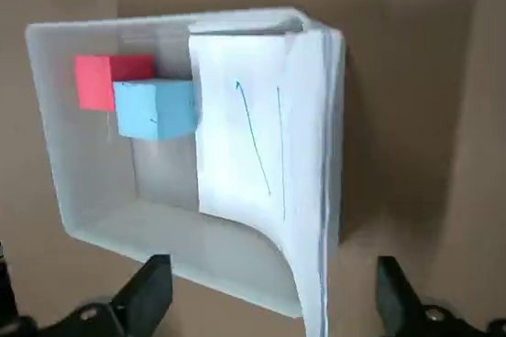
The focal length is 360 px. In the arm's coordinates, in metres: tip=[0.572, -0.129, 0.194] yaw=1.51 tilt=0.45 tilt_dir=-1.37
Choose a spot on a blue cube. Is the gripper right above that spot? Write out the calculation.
Blue cube: at (154, 107)
Spot straight below the gripper: (316, 219)
Offset right in the picture ≈ -0.221 m
Offset up in the picture ≈ 0.040 m
Picture right, in the arm's axes = (cos(yaw), sin(yaw)) = (cos(1.51), sin(1.51)) = (0.061, 0.998)
Picture up, in the arm's axes = (-sin(yaw), cos(yaw)) = (-0.998, 0.061)
Move = offset right × picture right + offset up × picture up = -0.221 × (0.061, 0.998) + 0.040 × (-0.998, 0.061) = (-0.053, -0.218) m
Goal = tip + move = (0.572, -0.129) + (-0.053, -0.218) = (0.519, -0.347) m
Distance to move = √((-0.053)² + (-0.218)²) = 0.224 m
Lined up (within 0.02 m)? 0.224 ≥ 0.02, so no
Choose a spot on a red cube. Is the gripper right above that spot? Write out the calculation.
Red cube: at (113, 80)
Spot straight below the gripper: (316, 219)
Offset right in the picture ≈ -0.282 m
Offset up in the picture ≈ 0.067 m
Picture right, in the arm's axes = (cos(yaw), sin(yaw)) = (cos(1.51), sin(1.51)) = (0.061, 0.998)
Picture up, in the arm's axes = (-sin(yaw), cos(yaw)) = (-0.998, 0.061)
Move = offset right × picture right + offset up × picture up = -0.282 × (0.061, 0.998) + 0.067 × (-0.998, 0.061) = (-0.084, -0.277) m
Goal = tip + move = (0.572, -0.129) + (-0.084, -0.277) = (0.488, -0.406) m
Distance to move = √((-0.084)² + (-0.277)²) = 0.289 m
Lined up (within 0.02 m)? 0.289 ≥ 0.02, so no
